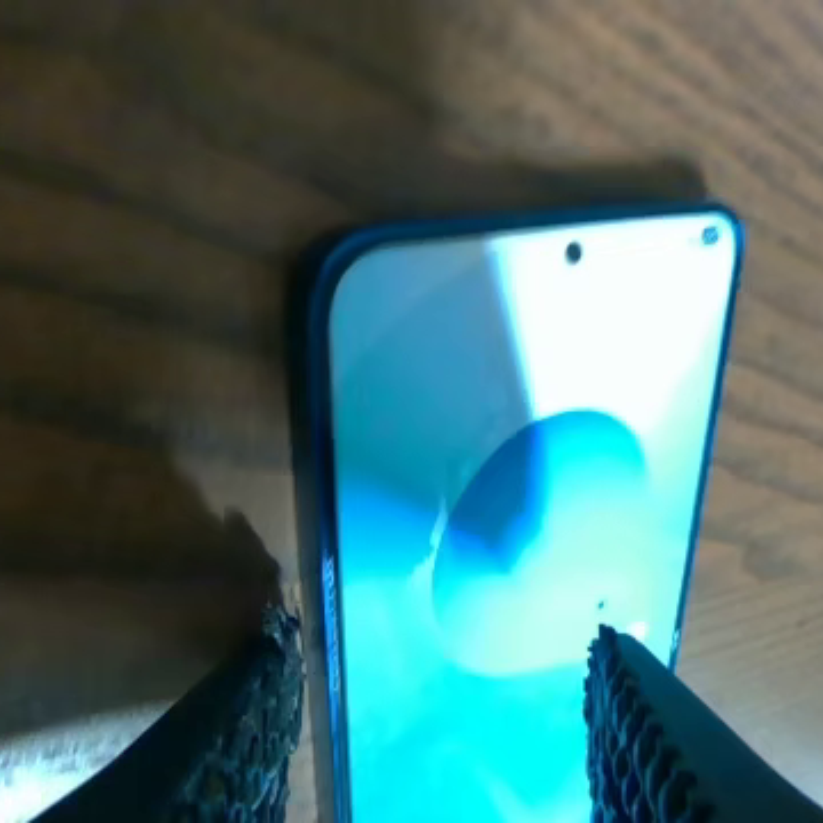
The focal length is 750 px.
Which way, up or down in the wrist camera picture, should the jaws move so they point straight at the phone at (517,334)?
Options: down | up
up
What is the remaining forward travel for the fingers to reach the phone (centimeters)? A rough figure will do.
2 centimeters
